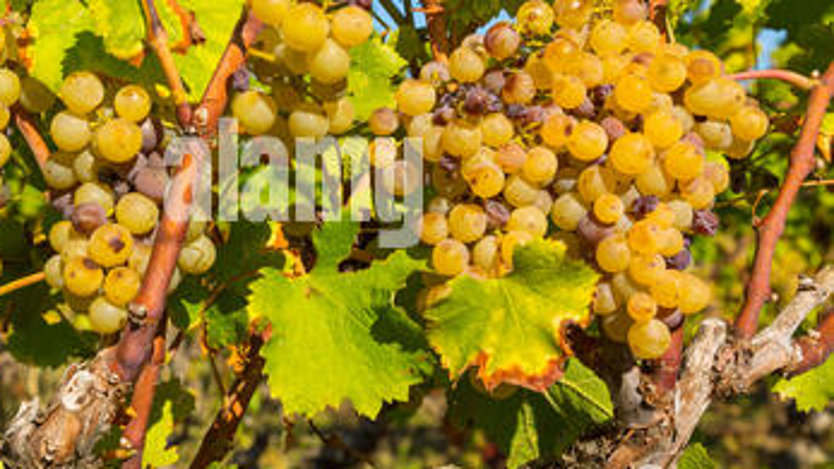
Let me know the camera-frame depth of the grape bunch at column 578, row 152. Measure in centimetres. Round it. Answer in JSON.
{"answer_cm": 55}
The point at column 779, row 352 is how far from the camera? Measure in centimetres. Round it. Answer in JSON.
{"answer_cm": 59}
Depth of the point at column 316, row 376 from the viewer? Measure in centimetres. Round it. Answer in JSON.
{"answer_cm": 58}
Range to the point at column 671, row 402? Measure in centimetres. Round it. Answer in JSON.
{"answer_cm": 57}
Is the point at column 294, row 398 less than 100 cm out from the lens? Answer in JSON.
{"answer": true}
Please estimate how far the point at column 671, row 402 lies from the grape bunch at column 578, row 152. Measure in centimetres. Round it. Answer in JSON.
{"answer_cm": 11}
